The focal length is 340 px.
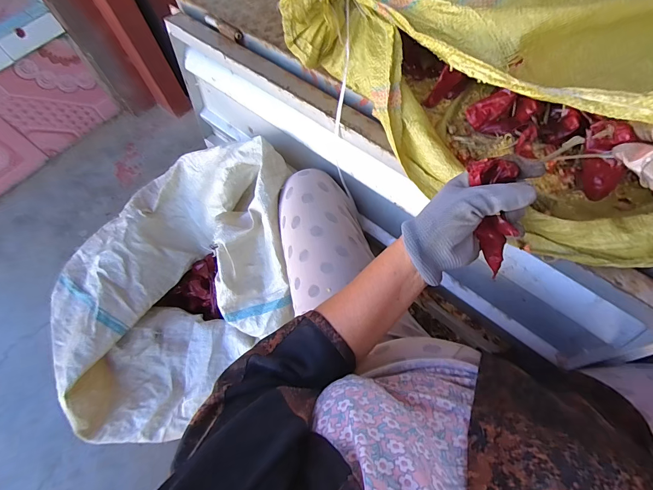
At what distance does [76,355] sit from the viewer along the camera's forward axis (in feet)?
2.640

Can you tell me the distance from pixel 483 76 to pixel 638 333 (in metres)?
0.351

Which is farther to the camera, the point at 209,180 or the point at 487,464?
the point at 209,180

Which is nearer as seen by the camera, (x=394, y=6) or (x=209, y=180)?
(x=394, y=6)

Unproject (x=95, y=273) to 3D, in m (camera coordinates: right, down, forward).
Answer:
(-0.617, 0.077, 0.900)

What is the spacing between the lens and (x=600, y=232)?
33.3 centimetres

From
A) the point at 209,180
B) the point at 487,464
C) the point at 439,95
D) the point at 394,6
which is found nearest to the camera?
the point at 487,464

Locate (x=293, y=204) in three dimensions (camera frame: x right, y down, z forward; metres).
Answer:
(-0.054, -0.068, 0.562)

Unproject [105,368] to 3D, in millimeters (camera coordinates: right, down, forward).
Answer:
(-528, 295, 805)

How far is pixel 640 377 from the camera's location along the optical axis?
1.510 ft

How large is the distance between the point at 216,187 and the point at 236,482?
2.019ft

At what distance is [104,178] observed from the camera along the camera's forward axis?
172.7 centimetres

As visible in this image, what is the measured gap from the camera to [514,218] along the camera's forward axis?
1.044ft

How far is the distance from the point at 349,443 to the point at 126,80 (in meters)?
1.764

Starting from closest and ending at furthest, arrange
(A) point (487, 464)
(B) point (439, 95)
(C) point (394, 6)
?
(A) point (487, 464) → (C) point (394, 6) → (B) point (439, 95)

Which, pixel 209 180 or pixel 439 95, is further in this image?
pixel 209 180

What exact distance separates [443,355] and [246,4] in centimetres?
68.8

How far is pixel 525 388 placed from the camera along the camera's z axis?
33.0cm

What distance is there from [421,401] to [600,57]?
430 mm

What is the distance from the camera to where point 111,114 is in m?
1.771

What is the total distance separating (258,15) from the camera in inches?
24.17

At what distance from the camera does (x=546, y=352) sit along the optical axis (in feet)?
1.756

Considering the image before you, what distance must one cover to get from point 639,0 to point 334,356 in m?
0.469
